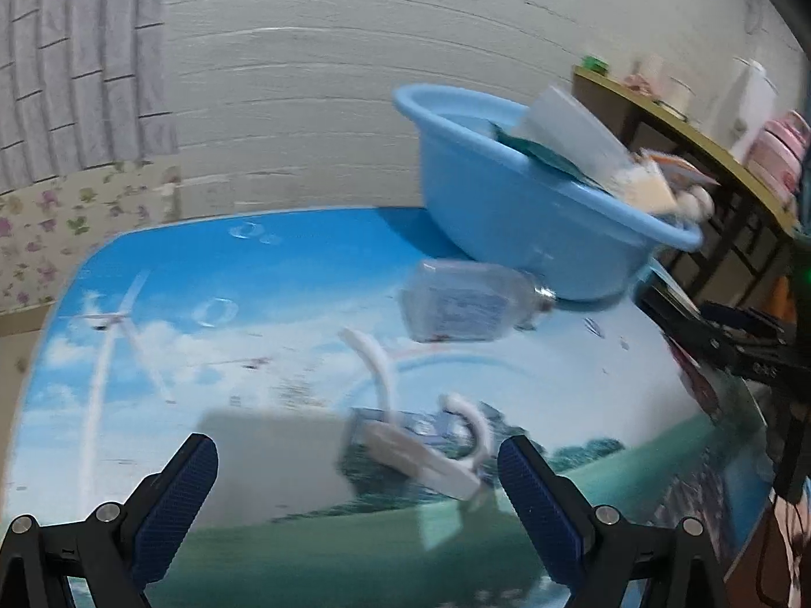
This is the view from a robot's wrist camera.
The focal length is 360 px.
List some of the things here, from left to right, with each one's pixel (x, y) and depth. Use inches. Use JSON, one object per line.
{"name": "white plastic hook", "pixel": [387, 443], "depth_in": 5.0}
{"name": "clear plastic bottle", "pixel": [442, 300], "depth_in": 6.5}
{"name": "blue plastic basin", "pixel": [500, 204], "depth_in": 6.7}
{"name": "white plastic container", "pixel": [555, 120], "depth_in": 5.4}

